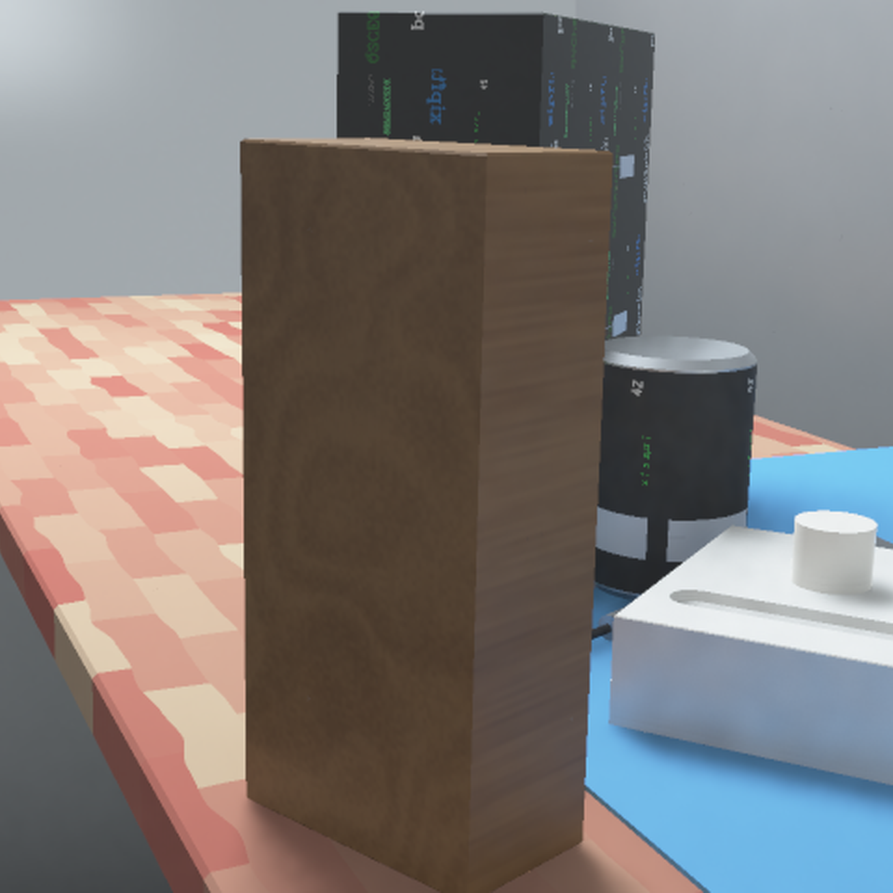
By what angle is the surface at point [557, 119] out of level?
approximately 90 deg
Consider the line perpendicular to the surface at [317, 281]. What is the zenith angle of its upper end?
approximately 90 deg
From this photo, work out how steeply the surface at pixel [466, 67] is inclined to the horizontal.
approximately 90 deg
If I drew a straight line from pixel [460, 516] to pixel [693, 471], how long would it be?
approximately 11 inches
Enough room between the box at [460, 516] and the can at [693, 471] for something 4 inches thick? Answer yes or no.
yes
